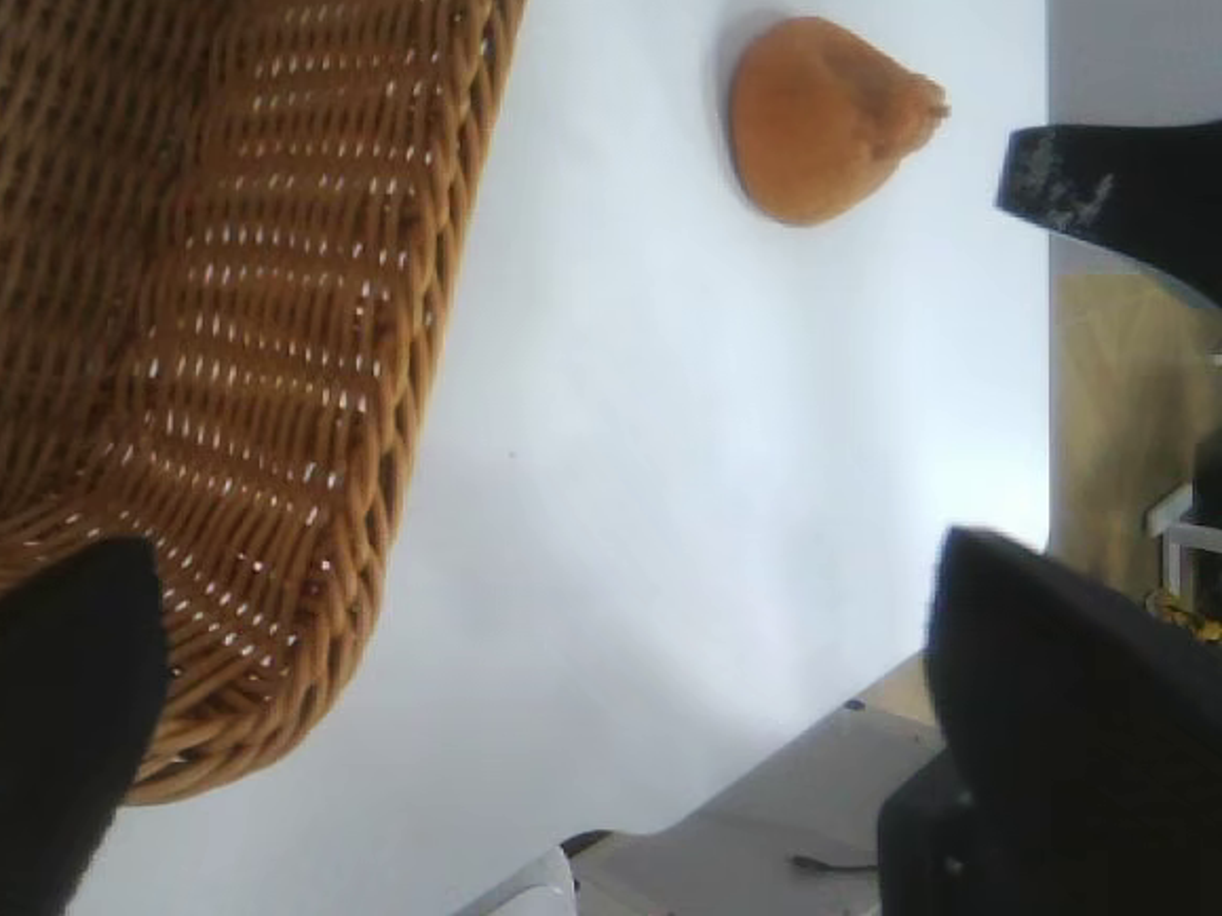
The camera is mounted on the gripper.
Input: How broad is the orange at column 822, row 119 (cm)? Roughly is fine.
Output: Roughly 8 centimetres.
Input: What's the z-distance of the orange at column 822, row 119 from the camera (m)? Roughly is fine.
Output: Roughly 0.42 metres.
